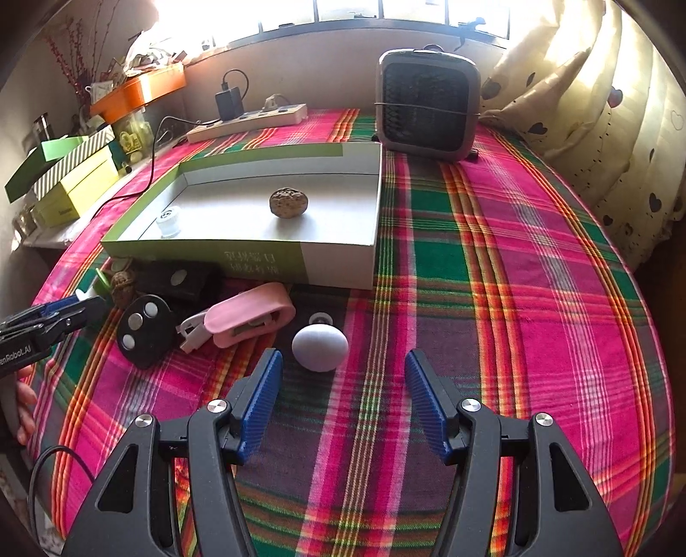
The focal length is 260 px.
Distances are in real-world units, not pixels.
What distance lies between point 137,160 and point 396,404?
72.2cm

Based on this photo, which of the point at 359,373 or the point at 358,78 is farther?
the point at 358,78

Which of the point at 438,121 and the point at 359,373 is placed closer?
the point at 359,373

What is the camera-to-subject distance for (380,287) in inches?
6.12

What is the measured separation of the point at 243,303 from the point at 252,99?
0.613m

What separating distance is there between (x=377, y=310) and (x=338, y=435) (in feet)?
0.231

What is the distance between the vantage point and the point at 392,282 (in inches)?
6.18

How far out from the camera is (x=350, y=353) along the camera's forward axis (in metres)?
0.131

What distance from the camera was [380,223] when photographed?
0.194 metres

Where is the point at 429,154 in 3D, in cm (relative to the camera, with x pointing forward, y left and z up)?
(25.9, -10.0, 15.0)

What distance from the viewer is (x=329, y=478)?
0.092 m

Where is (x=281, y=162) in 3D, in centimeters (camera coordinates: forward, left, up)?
(24.1, 5.9, 12.7)

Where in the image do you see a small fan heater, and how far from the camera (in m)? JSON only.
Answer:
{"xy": [428, 103], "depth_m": 0.214}

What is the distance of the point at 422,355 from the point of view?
0.103m

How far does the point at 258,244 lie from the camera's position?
138 mm

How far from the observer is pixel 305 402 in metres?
0.116

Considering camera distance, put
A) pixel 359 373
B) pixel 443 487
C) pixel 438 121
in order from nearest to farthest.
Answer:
1. pixel 443 487
2. pixel 359 373
3. pixel 438 121

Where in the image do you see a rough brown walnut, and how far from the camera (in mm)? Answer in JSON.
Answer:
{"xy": [288, 202], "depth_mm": 186}

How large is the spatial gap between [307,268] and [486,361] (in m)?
0.111
